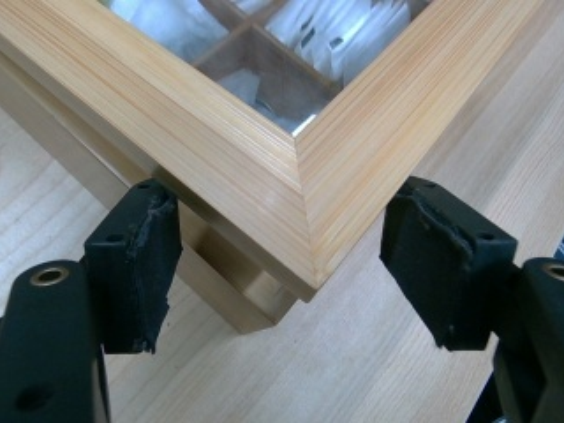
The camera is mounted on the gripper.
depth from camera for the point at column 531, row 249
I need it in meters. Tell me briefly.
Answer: Maybe 0.23 meters.
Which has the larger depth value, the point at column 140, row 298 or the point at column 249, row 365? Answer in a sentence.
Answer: It's the point at column 249, row 365.
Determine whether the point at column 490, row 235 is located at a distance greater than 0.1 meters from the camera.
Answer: Nope.
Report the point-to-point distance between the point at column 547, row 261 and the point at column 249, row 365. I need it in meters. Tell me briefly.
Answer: roughly 0.13 meters
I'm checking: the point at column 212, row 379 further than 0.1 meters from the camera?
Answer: Yep.
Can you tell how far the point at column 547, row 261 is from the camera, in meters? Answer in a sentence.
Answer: The depth is 0.07 meters.
